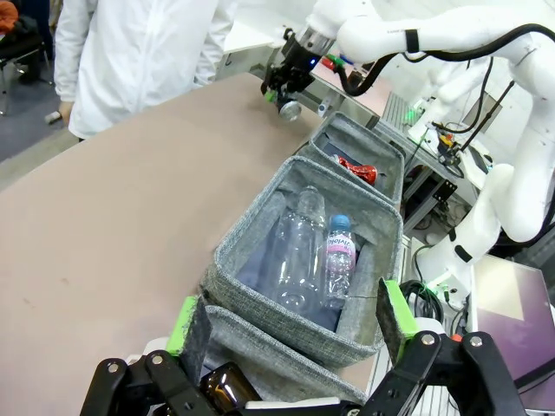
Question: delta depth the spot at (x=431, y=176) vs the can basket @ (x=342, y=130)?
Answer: 1282 mm

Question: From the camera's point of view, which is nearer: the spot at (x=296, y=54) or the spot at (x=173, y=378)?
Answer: the spot at (x=173, y=378)

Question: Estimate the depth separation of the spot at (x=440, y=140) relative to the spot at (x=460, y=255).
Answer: 1098 mm

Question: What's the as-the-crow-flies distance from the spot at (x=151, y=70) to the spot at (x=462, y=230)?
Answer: 878 mm

